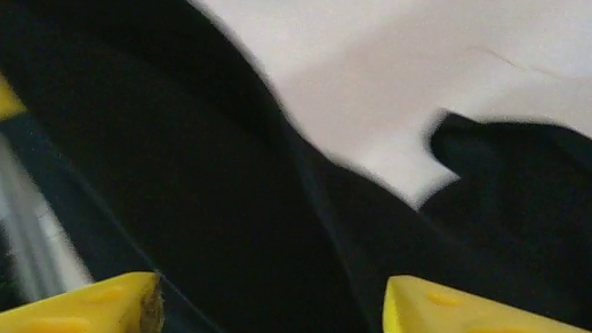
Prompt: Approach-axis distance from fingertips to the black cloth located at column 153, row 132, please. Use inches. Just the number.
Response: 1.1

